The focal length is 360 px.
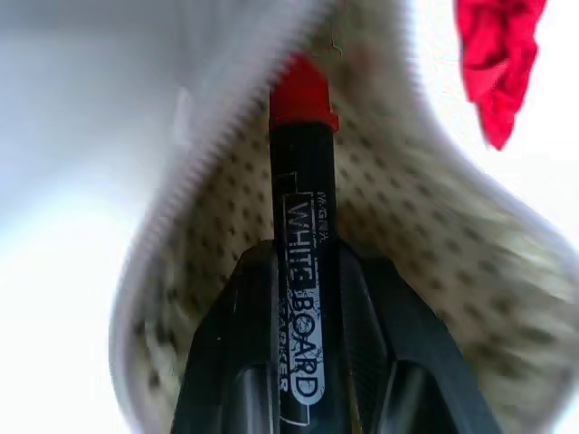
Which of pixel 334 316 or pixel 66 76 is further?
pixel 66 76

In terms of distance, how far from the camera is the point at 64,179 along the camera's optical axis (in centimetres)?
12.8

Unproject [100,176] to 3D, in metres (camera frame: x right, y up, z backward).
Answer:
(-0.071, 0.015, -0.136)

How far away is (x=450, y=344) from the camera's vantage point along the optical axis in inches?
2.37

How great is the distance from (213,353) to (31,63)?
0.125 meters

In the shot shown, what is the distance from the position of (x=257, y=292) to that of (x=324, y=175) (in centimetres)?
3.6

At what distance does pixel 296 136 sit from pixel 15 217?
99 mm

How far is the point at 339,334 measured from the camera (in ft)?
0.281

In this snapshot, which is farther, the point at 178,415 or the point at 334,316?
the point at 334,316

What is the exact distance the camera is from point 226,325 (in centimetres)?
6.5

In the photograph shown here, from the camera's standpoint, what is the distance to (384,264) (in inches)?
2.95

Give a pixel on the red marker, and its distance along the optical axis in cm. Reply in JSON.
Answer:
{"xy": [302, 226], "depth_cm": 8.8}

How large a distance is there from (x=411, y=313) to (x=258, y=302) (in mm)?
28

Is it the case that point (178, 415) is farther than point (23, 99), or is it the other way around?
point (23, 99)

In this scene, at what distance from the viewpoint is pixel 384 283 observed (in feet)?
0.229

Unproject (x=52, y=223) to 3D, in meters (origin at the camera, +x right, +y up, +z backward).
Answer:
(-0.082, -0.002, -0.125)

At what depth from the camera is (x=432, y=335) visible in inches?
2.40

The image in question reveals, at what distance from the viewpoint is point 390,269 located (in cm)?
7.3
